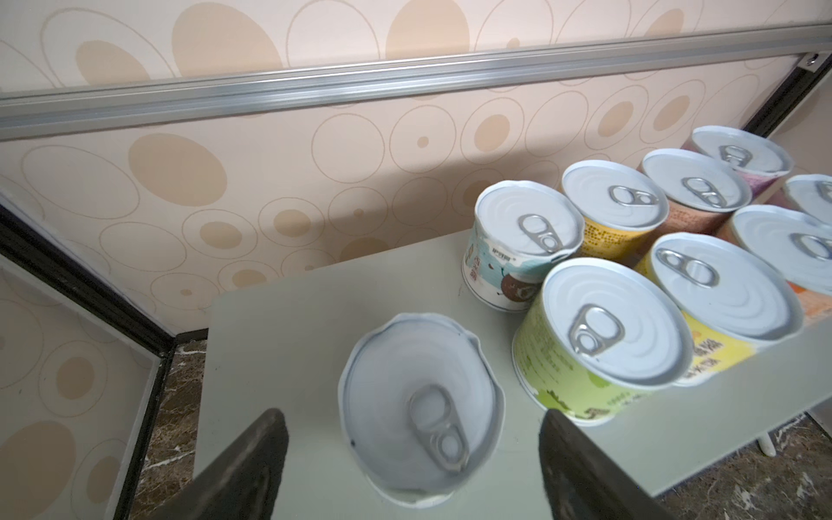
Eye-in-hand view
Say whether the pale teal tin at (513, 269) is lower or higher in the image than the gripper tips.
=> Higher.
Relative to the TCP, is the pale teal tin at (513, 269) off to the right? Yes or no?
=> Yes.
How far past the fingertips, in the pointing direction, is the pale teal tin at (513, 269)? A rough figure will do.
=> 11 cm.
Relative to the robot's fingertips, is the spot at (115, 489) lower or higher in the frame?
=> Lower.
